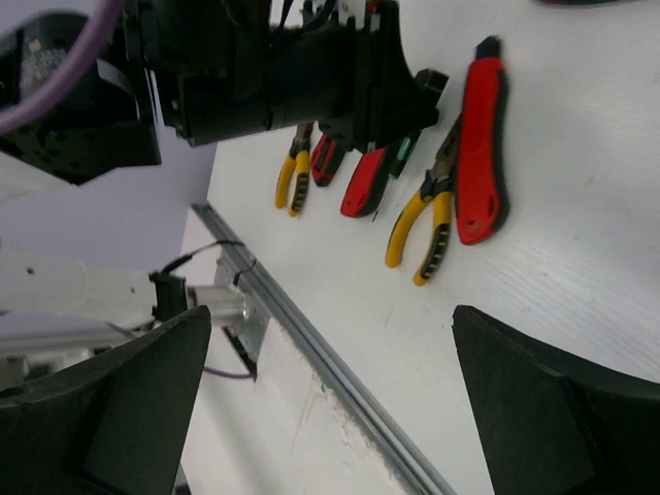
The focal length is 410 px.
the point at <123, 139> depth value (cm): 21.7
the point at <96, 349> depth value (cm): 76.2
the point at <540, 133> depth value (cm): 28.5
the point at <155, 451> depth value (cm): 10.3
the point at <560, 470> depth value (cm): 7.9
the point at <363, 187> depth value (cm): 40.2
